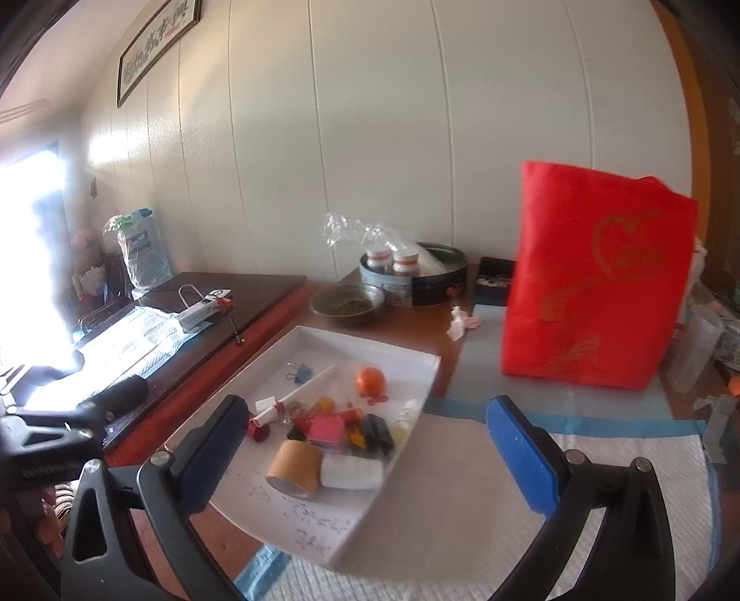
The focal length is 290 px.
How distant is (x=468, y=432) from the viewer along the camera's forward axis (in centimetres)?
30.5

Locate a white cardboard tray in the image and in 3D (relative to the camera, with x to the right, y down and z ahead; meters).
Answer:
(407,365), at (0.059, 0.081, 0.408)

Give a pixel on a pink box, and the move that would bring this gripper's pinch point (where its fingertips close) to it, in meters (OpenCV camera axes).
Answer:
(325, 430), offset (-0.044, 0.087, 0.145)

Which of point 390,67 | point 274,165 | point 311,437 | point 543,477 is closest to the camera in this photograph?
point 543,477

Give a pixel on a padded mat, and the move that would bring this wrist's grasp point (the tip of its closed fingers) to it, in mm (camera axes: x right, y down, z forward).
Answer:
(463,499), offset (96, 155, 100)

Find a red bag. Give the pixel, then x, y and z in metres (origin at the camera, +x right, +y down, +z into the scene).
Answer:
(592, 278), at (0.260, -0.038, 0.251)

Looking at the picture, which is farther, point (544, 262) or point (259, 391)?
point (259, 391)

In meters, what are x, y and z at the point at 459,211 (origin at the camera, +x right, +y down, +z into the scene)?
(0.249, -0.267, 0.711)

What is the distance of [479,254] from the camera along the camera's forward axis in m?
0.742

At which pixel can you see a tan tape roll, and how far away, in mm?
[294,468], 236 mm

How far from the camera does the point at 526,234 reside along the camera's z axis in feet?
0.926

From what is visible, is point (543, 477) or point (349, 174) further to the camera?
point (349, 174)

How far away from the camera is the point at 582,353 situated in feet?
0.958

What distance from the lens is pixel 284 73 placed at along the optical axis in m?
0.666

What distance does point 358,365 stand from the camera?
43.8 centimetres

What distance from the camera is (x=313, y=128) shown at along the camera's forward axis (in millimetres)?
742

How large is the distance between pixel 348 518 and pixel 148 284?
1630mm

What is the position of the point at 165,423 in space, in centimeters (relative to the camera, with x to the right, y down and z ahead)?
(-42.8, 23.9, 45.7)

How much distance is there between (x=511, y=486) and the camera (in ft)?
0.756

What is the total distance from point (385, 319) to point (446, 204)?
389 millimetres

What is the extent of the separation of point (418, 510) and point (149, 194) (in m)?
1.884

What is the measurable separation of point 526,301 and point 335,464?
28.6cm
